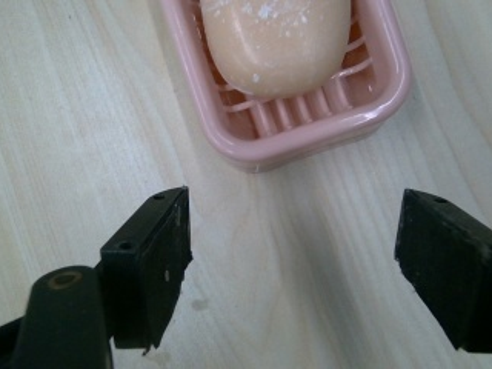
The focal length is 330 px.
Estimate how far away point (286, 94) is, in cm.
12.3
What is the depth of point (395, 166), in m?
0.157
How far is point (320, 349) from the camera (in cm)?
15.7
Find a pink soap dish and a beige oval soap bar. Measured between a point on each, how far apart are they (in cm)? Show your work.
Pink soap dish: at (265, 132), depth ~ 12.8 cm
Beige oval soap bar: at (275, 39), depth ~ 11.4 cm
Difference across the image ~ 3.0 cm
Depth difference = 12.8 - 11.4 = 1.4 cm
Total distance = sqrt(difference across the image**2 + depth difference**2) = sqrt(3.0**2 + 1.4**2) = 3.3 cm
